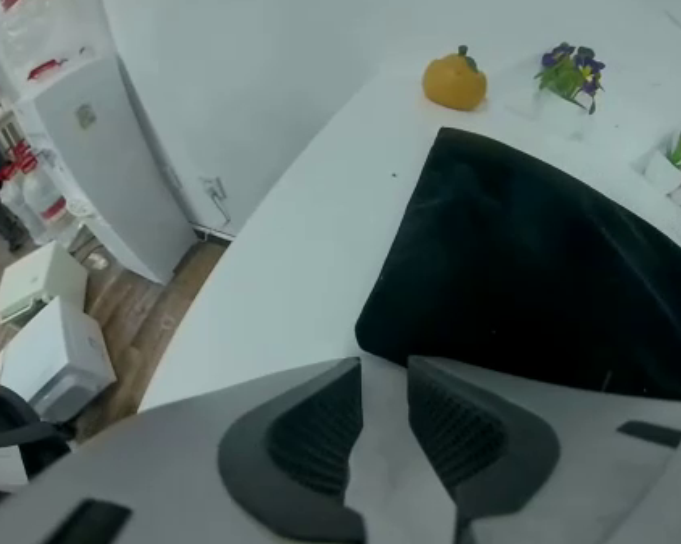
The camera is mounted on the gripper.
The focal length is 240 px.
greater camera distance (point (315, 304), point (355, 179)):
Point (355, 179).
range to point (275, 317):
0.135 m.
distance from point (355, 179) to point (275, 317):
0.125 m.
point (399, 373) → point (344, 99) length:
0.496 m.
